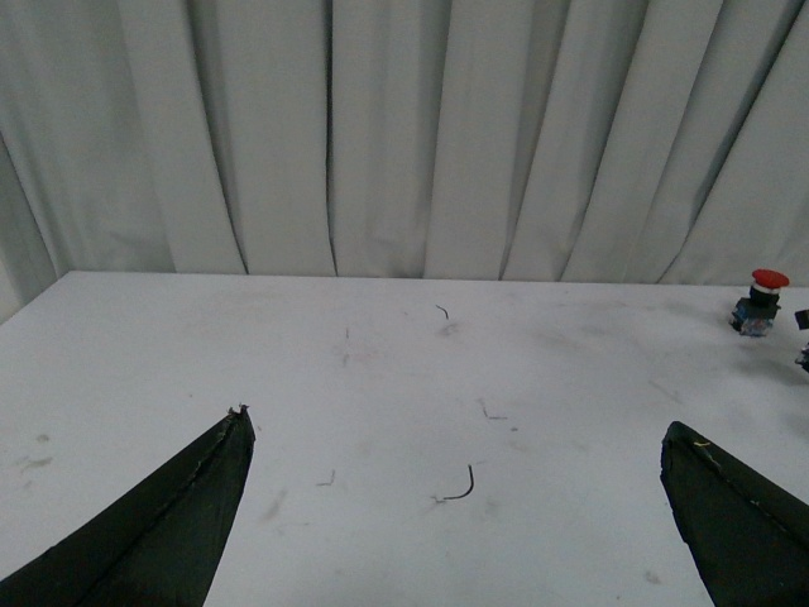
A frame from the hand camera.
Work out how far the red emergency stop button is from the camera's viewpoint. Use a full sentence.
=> The range from the camera to the red emergency stop button is 22.9 inches.
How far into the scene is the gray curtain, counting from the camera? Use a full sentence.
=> The depth of the gray curtain is 23.3 inches.
